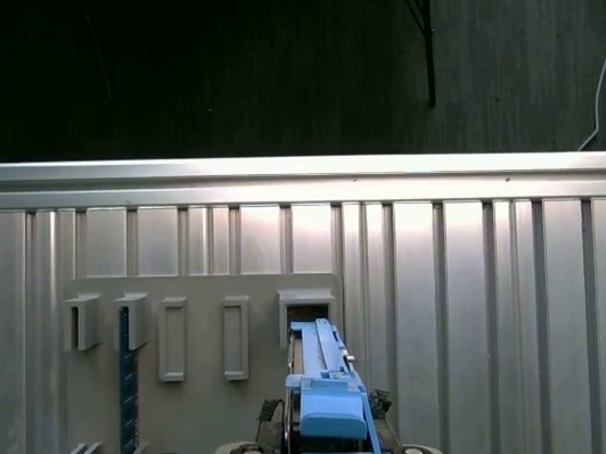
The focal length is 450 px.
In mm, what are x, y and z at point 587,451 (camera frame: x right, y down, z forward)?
(220, 174, 350)

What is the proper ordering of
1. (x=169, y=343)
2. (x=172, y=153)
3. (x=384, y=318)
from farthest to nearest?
(x=172, y=153), (x=384, y=318), (x=169, y=343)

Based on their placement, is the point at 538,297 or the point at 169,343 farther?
the point at 538,297

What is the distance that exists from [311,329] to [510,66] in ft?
3.749

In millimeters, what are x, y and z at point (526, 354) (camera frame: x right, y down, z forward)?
(174, 99, 351)

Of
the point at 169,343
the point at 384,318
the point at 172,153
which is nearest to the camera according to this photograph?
the point at 169,343

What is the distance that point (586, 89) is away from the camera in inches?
45.24

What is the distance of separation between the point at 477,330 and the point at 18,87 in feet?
4.043

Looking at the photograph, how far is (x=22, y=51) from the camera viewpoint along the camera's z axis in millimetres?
1125

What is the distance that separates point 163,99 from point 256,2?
34.2 centimetres

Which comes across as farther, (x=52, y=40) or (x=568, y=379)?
(x=52, y=40)

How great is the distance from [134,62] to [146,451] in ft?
3.399

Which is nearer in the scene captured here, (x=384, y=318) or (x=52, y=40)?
(x=384, y=318)

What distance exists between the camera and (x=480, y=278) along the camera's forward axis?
0.352 metres

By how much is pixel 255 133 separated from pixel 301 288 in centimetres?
83.9

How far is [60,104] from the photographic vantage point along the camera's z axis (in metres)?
1.119

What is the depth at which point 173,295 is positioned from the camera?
1.083ft

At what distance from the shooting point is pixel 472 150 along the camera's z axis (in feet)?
3.714

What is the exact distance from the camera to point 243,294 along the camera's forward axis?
13.07 inches

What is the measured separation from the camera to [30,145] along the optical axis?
1112 millimetres

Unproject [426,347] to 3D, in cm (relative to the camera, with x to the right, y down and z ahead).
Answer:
(9.5, 9.3, 34.8)

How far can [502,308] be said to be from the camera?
0.351 metres

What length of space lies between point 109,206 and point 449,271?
266 millimetres
